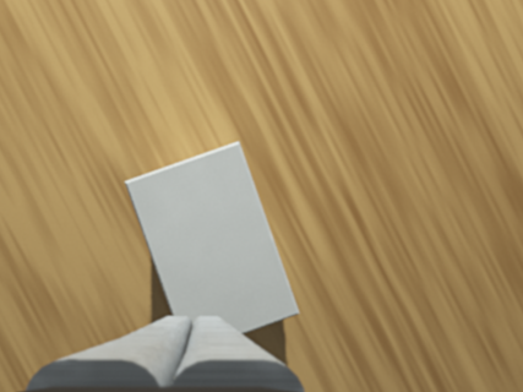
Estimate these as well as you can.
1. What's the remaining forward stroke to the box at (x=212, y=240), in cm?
Around 5.0cm to go.
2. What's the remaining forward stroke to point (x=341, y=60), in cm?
Around 11.8cm to go.
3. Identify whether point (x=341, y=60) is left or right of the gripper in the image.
Right, that's it.
